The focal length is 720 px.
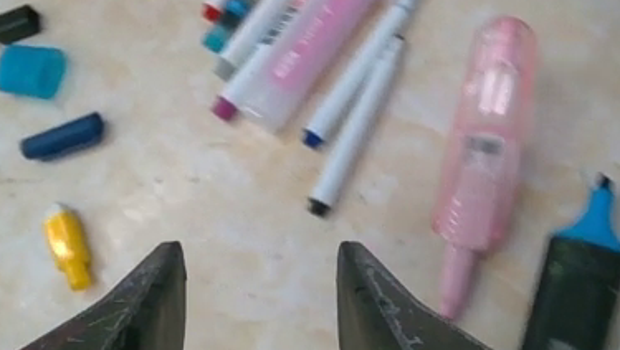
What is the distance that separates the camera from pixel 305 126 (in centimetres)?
30.9

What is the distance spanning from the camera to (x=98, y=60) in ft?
1.156

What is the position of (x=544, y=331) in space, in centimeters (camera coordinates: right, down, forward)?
(7.9, 5.3, 24.5)

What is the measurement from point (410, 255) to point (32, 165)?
7.40 inches

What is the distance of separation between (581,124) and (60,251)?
0.726 feet

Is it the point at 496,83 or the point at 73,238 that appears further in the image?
the point at 73,238

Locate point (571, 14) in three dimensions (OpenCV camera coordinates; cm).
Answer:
(10.6, -6.6, 29.5)

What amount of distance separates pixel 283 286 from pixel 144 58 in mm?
136

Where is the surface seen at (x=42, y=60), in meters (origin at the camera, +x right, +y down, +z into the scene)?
(-0.132, -0.057, 0.345)

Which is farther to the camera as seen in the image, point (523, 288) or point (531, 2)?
point (531, 2)

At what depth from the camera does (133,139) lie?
1.087 feet

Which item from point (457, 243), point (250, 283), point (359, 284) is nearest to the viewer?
point (359, 284)

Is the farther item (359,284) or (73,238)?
(73,238)

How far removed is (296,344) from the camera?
28.0 centimetres

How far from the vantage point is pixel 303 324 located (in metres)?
0.282

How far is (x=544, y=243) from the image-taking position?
0.268 meters

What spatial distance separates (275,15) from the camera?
0.323m

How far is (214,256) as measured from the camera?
30.1 cm

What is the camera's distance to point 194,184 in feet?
1.033

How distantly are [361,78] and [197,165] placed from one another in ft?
0.268

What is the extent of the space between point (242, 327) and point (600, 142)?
0.513 feet

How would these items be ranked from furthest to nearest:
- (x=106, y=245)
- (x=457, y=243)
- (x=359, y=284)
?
(x=106, y=245) > (x=457, y=243) > (x=359, y=284)

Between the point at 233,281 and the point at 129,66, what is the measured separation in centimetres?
12.3
